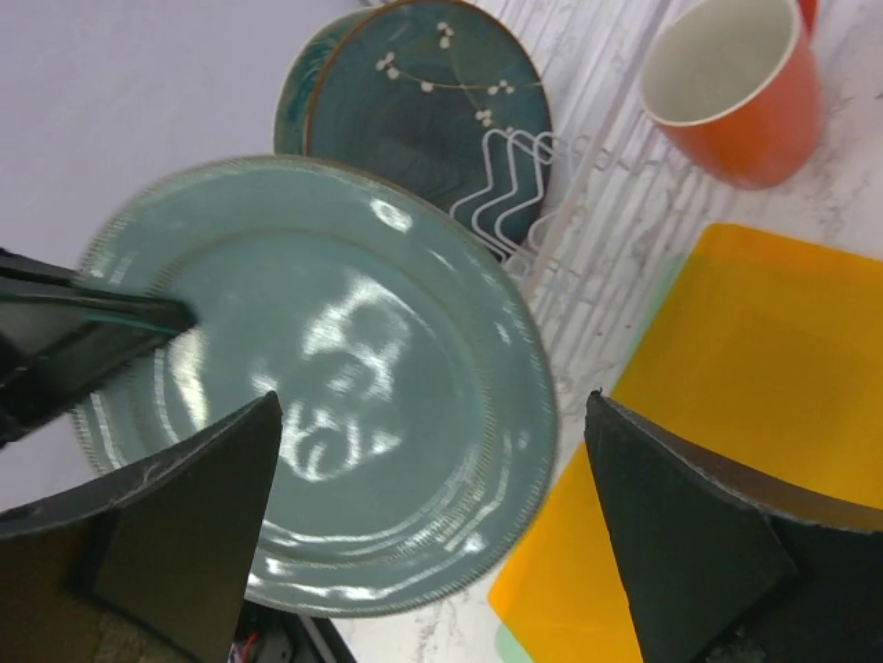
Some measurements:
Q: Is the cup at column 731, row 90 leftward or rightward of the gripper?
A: right
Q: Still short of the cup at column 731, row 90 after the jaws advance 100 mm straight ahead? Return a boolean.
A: true
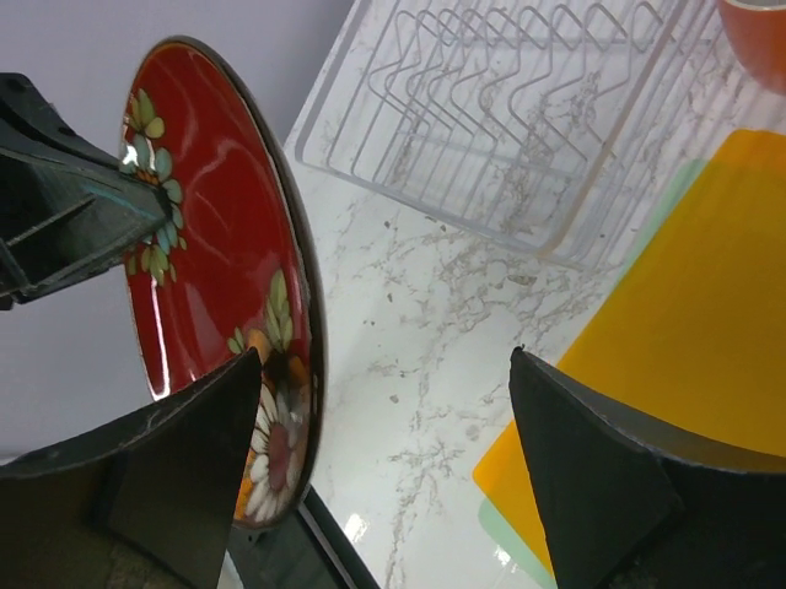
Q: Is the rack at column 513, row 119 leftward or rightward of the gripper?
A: right
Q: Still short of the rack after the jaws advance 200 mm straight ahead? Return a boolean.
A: true
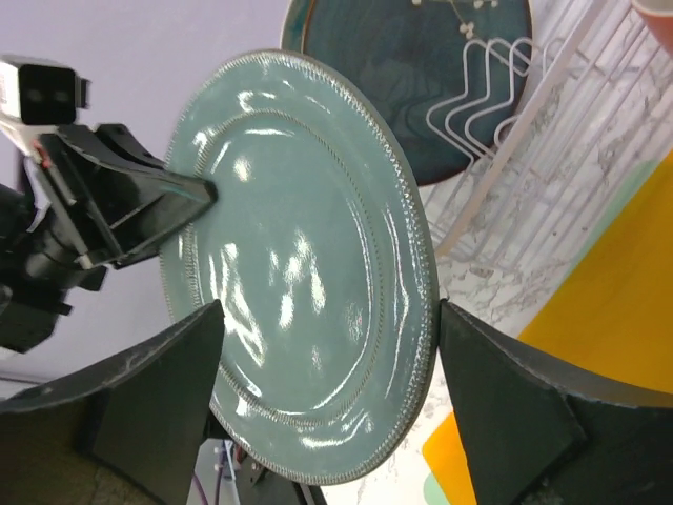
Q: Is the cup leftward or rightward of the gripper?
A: right
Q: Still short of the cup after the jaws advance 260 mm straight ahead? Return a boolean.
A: false
